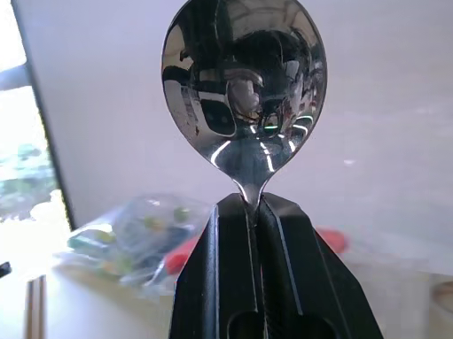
<question>Would you mind estimating how wide the spoon is, in mm?</question>
<answer>47 millimeters</answer>
